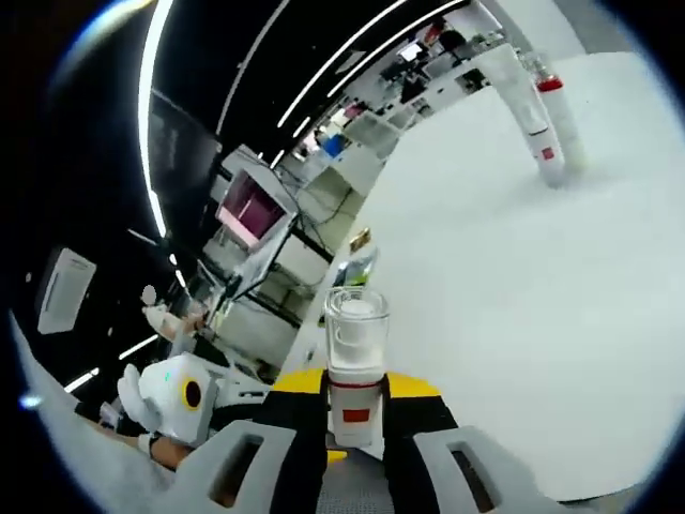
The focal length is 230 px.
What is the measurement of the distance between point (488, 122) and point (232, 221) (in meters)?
0.92

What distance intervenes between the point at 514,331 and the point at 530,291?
43 mm

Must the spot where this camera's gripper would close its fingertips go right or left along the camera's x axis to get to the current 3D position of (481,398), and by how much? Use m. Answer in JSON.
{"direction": "right", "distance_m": 0.096}

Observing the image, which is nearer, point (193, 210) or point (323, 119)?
point (193, 210)

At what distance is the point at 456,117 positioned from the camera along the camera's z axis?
609 millimetres

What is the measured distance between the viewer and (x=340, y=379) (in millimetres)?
95

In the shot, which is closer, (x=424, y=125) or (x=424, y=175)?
(x=424, y=175)

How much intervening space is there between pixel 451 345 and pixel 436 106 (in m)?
2.28

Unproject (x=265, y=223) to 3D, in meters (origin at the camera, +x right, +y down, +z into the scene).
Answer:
(-0.312, -0.155, 0.723)

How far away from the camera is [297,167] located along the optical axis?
16.413ft

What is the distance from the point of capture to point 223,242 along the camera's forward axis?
472.7 cm

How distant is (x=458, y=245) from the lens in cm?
28.7

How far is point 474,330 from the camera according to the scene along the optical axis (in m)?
0.20

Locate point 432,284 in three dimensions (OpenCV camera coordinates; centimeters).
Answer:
(9.8, 2.1, 28.2)

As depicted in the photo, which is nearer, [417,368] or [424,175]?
[417,368]

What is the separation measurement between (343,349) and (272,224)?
0.71 m

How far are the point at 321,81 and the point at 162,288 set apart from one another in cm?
599.9

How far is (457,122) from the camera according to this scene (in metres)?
0.57

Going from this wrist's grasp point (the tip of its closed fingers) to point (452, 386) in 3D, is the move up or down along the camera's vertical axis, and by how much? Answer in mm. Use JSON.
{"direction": "down", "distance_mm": 55}

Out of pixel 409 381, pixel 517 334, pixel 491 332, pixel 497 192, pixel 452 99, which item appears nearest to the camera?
pixel 409 381

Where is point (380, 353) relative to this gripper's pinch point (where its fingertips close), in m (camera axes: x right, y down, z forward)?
(-0.001, -0.018, -0.033)

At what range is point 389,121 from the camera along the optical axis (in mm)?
2076

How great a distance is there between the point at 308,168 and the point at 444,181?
3.12 metres

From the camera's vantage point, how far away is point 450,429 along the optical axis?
0.06m

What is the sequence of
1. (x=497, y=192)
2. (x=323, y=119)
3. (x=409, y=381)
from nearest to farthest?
(x=409, y=381) → (x=497, y=192) → (x=323, y=119)

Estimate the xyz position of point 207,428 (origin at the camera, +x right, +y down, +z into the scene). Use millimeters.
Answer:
(-130, 139, 126)

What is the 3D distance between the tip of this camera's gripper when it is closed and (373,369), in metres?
0.04
